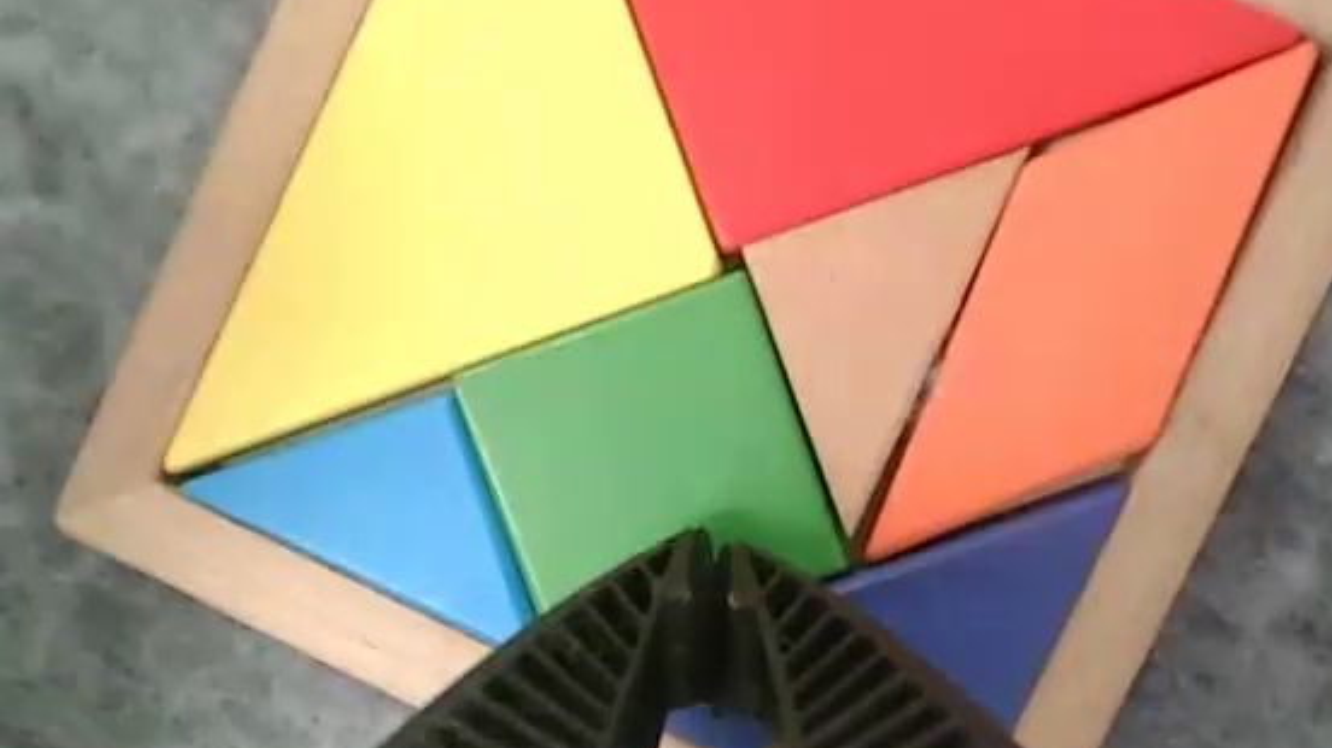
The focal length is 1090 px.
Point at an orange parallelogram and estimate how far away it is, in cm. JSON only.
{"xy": [1087, 302], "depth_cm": 12.3}
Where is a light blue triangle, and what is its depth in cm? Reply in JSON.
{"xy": [363, 510], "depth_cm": 13.0}
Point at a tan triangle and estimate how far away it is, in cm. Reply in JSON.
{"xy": [857, 341], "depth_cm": 12.5}
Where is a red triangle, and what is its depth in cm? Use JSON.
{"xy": [869, 13], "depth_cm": 12.4}
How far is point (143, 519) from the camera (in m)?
0.131
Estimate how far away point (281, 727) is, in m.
0.139
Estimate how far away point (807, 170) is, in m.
0.124
